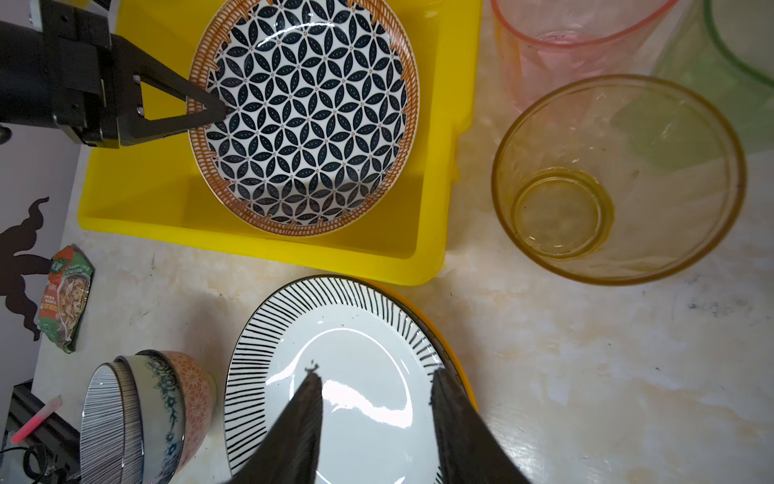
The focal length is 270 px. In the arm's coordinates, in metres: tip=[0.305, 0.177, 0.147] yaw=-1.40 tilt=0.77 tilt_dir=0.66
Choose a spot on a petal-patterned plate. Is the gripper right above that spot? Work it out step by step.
Petal-patterned plate: pixel (307, 67)
Going straight down, the gripper lands at: (431, 338)
Error right in the image ≈ -0.102 m
Error up in the image ≈ 0.216 m
Image right, in the arm's axes = (cos(yaw), sin(yaw)) = (cos(-1.40), sin(-1.40)) = (0.170, -0.985)
Image up, in the arm's axes = (-sin(yaw), cos(yaw)) = (0.985, 0.170)
Move = error right × image right + error up × image up = -0.102 × (0.170, -0.985) + 0.216 × (0.985, 0.170) = (0.195, 0.137) m
Goal = tip + move = (0.305, 0.177) + (0.195, 0.137) = (0.500, 0.314) m
Length of the move = √(0.195² + 0.137²) = 0.238 m
Lined up (within 0.02 m)? 0.238 ≥ 0.02, so no
